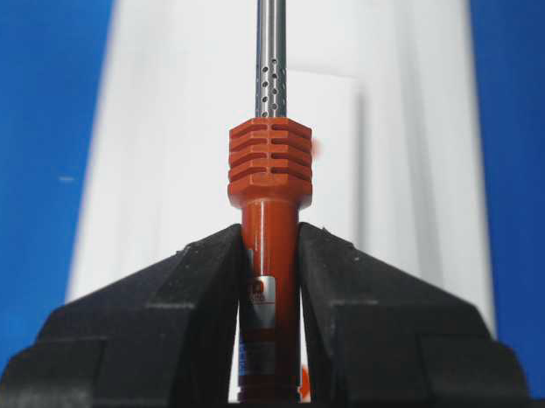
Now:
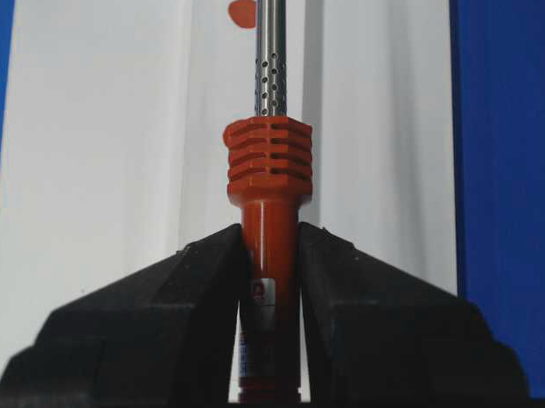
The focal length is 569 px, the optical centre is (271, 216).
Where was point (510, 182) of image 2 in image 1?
[542, 297]
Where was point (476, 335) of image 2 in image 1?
on the gripper
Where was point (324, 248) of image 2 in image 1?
on the gripper
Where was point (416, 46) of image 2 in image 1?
[447, 173]
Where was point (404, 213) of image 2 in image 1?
hidden
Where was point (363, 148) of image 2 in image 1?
[405, 265]
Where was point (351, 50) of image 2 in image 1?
[389, 175]
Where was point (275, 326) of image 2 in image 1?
moved
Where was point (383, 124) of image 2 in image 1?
[422, 242]
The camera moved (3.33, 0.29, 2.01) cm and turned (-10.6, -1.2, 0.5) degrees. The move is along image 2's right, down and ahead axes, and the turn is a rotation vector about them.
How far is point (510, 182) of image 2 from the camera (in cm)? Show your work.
Same point in image 1: (542, 297)
Lens distortion: small
With the camera's turn undone = (542, 297) rotated by (10.6, 1.2, -0.5) degrees = (555, 189)
Parallax in x = 555 − 510 = 45 px
Pixels from centre = 555 − 271 = 284 px
Depth = (focal length × move right − pixels from centre × move ahead) ÷ parallax = (569 × 3.33 − 284 × 2.01) ÷ 45 = (1894.77 − 570.84) ÷ 45 = 1323.93 ÷ 45 = 29.4 cm
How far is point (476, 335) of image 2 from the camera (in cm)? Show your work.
Same point in image 1: it moves with the camera, so can't triangulate
Depth ≈ 7.6 cm
